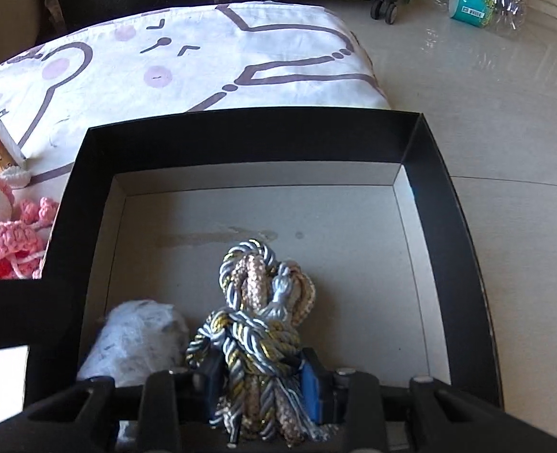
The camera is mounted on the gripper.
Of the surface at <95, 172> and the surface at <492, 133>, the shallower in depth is the surface at <95, 172>.
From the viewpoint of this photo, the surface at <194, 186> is 9.4 inches away.
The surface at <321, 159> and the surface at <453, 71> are 24.0 inches apart.
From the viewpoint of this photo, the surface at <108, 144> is 7.8 inches away.
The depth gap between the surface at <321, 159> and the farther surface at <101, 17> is 16.0 inches.
